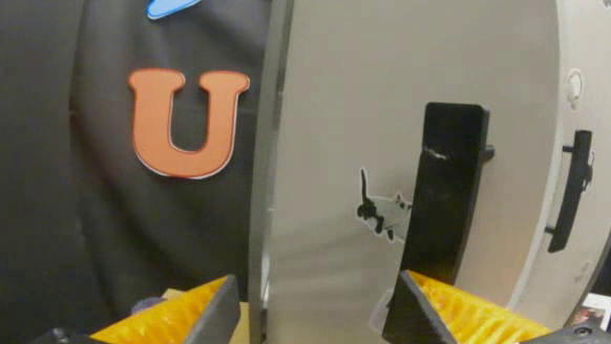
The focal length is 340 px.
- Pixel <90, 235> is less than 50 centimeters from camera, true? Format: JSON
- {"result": false}
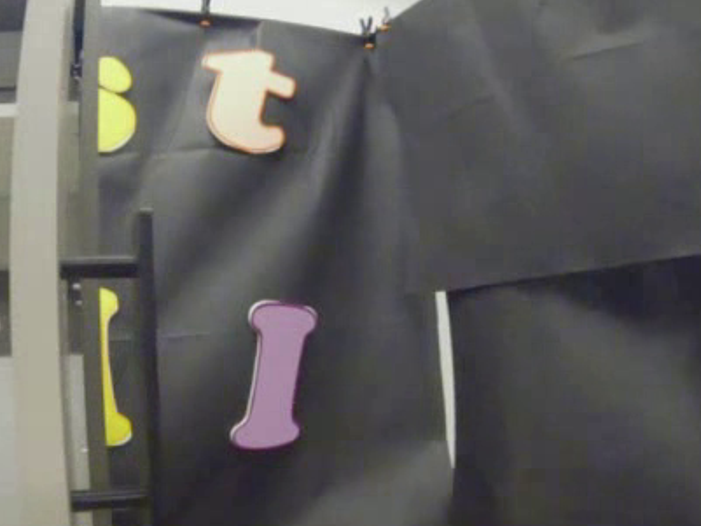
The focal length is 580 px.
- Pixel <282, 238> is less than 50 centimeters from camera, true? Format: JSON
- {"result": false}
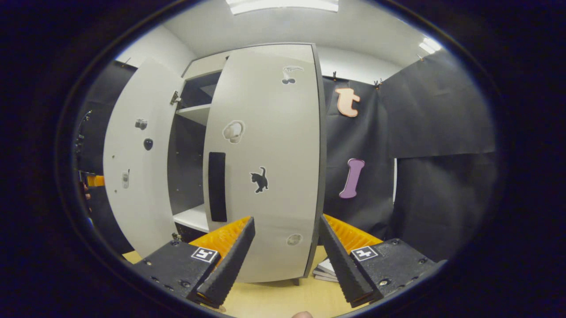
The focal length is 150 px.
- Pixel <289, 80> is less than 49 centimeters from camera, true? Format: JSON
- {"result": true}
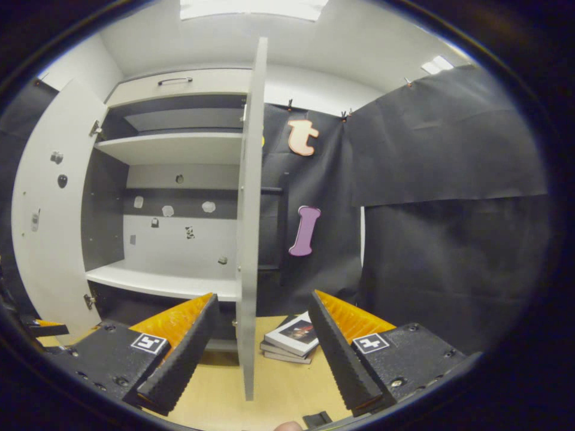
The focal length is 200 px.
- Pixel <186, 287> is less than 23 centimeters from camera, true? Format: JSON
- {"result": false}
